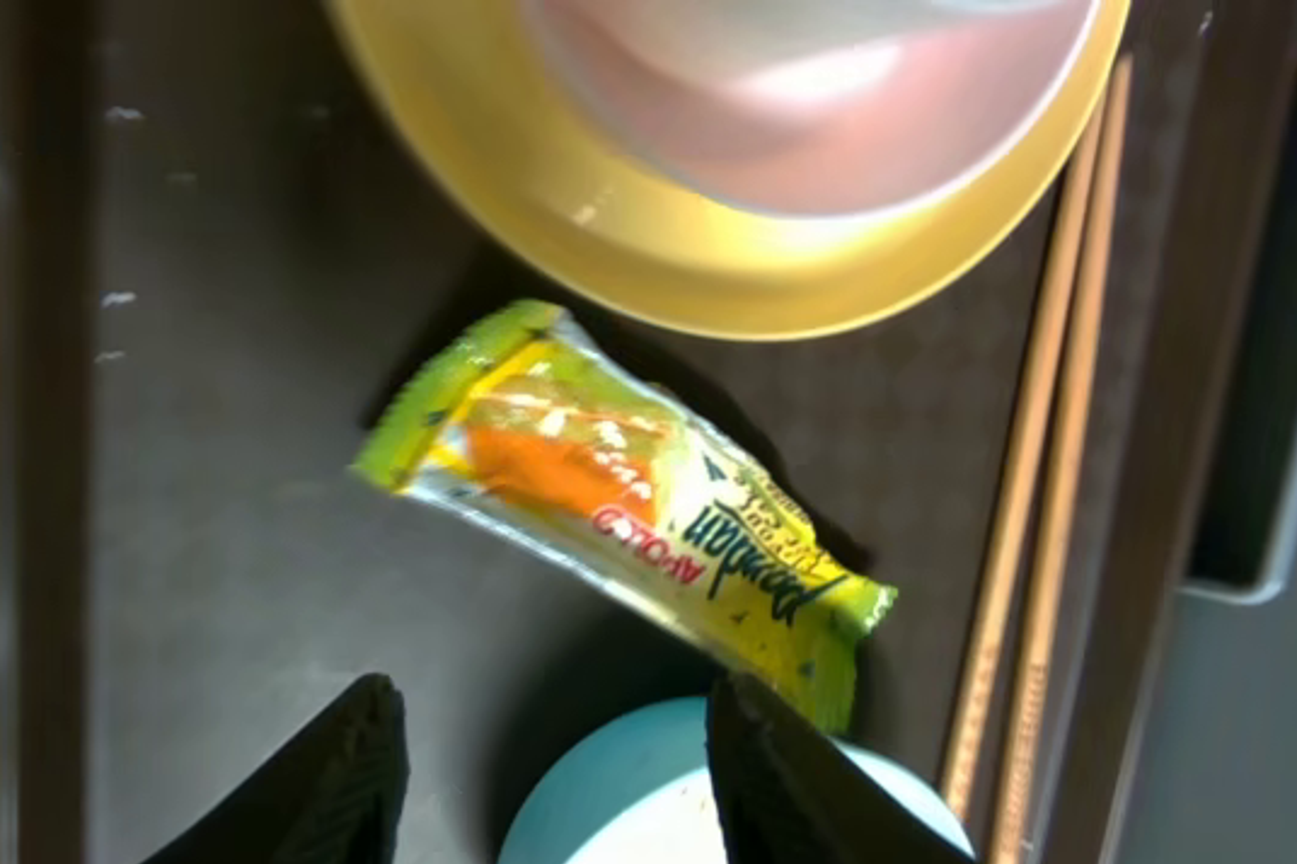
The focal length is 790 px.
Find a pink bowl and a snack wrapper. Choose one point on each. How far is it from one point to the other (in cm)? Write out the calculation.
Pink bowl: at (848, 136), depth ≈ 15.5 cm
Snack wrapper: at (526, 436), depth ≈ 17.5 cm
Offset across the image ≈ 8.8 cm
Depth offset = 17.5 - 15.5 = 2.0 cm
Total distance = √(offset across the image² + depth offset²) = √(8.8² + 2.0²) = 9.0 cm
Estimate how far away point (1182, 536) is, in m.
0.23
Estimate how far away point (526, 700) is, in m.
0.19
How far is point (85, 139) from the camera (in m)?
0.15
